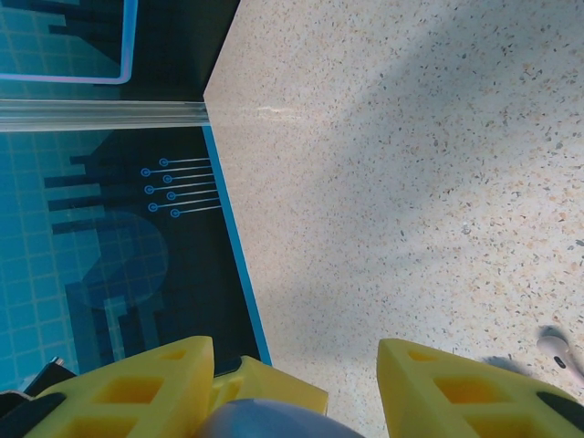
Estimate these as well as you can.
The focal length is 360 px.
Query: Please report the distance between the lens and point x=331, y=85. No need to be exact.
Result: The depth is 38 centimeters.
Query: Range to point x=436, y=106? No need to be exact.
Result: 27 centimeters from the camera.
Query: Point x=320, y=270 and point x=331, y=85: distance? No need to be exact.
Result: approx 22 centimeters
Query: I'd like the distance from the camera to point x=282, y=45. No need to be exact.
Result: I'd say 45 centimeters.
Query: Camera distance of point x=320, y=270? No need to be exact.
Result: Approximately 45 centimeters.
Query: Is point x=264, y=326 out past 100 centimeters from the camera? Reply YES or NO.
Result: NO
